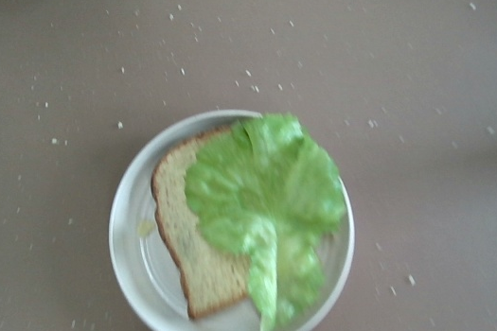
[INFO] the crinkled green lettuce leaf at (264, 194) est. width: 4.3 in
[INFO] the crinkled green lettuce leaf at (264, 194) camera depth: 11.5 in
